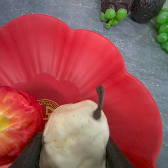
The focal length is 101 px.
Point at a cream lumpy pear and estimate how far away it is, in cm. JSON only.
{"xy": [77, 122], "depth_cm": 7.3}
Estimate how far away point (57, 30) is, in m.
0.143
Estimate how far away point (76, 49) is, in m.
0.148
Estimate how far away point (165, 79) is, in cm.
19.4
